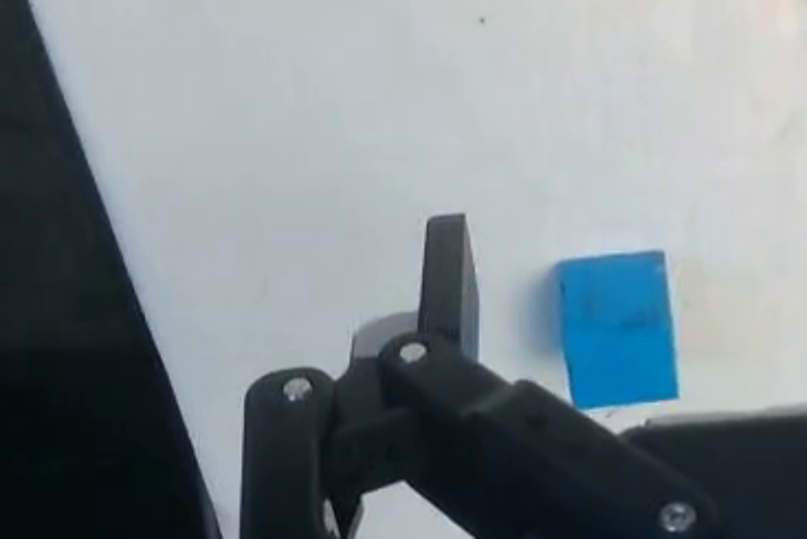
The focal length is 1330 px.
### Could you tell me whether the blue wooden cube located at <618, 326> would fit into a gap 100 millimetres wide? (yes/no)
yes

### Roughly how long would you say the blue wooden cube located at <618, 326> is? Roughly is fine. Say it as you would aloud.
sixty-eight millimetres

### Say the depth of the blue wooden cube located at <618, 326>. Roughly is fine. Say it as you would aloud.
five hundred eighty-eight millimetres

